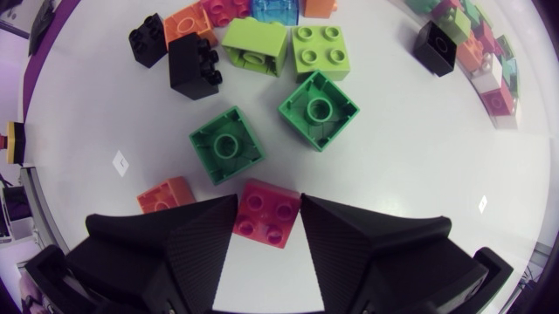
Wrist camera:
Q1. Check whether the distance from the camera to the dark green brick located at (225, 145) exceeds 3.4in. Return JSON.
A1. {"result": true}

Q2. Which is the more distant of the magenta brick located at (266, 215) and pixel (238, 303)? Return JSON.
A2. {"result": "pixel (238, 303)"}

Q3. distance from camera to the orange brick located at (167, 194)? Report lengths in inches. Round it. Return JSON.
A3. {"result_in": 4}

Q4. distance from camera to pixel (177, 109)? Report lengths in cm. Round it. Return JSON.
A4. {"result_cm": 13}

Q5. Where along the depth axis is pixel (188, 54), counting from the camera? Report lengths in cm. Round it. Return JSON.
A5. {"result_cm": 9}

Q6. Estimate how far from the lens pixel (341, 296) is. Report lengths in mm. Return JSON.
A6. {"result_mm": 60}

